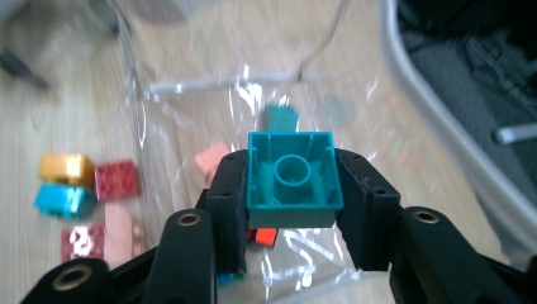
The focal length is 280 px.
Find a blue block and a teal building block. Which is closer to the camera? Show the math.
Blue block: at (293, 193), depth ≈ 9.0 cm
Teal building block: at (280, 117), depth ≈ 29.6 cm
Compare the depths: 9.0 < 29.6
Answer: blue block
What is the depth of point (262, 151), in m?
0.10
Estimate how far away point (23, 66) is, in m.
0.24
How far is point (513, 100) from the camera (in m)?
1.43
